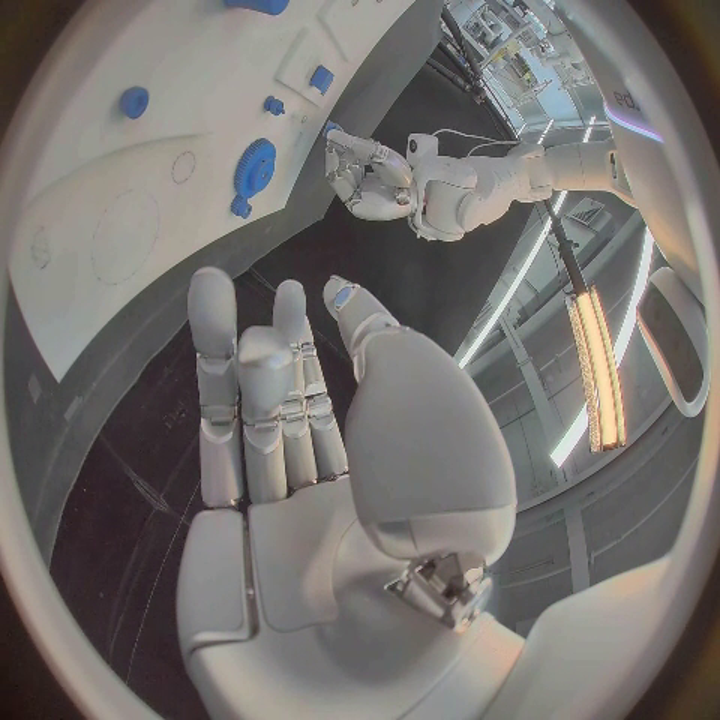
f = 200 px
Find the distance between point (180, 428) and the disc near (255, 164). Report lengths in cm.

73.2 centimeters.

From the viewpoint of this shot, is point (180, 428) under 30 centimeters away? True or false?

False.

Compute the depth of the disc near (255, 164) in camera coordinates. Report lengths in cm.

16.6 centimeters.

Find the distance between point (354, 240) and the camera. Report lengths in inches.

40.2 inches.

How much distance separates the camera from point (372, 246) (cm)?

104.9 centimeters.

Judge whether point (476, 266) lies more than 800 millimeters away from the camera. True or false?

True.

